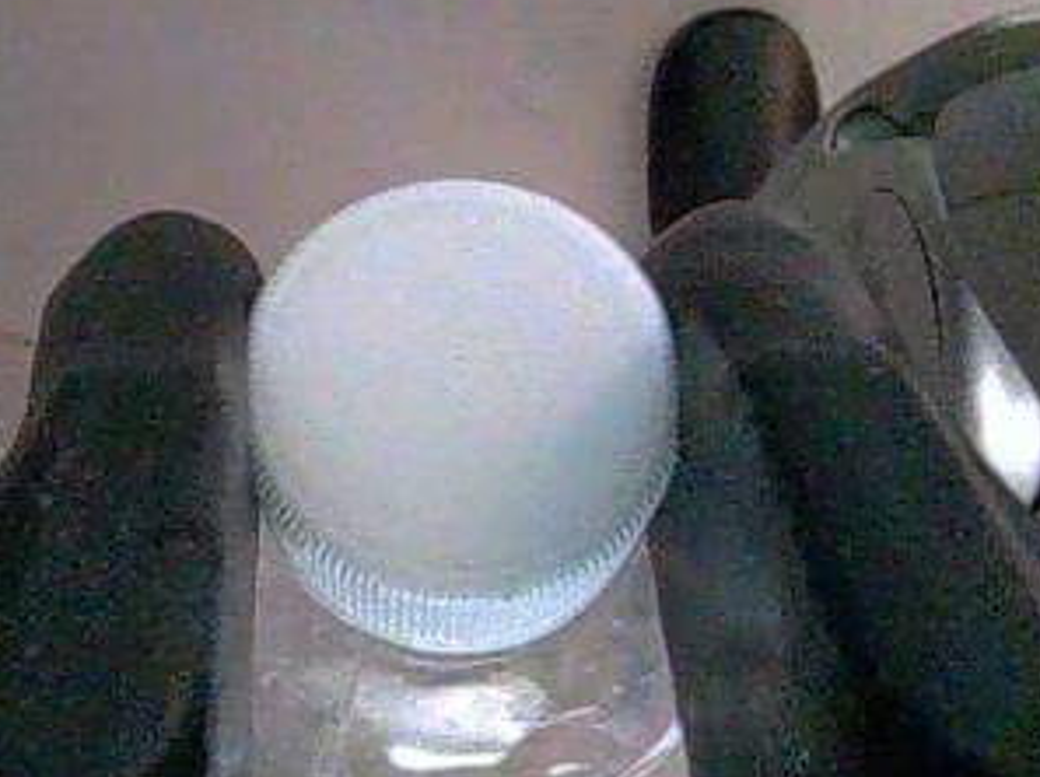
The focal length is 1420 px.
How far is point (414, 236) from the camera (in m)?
0.09
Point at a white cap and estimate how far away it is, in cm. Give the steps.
Location: (460, 348)
Opposite edges: (462, 183), (462, 652)
Span in pixels = 652 - 183 = 469 px
Real span ≈ 3.0 cm
Distance = focal length · real span / span in pixels = 1420 · 3.0 / 469 = 9.1 cm
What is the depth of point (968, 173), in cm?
23.9
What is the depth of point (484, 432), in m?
0.09
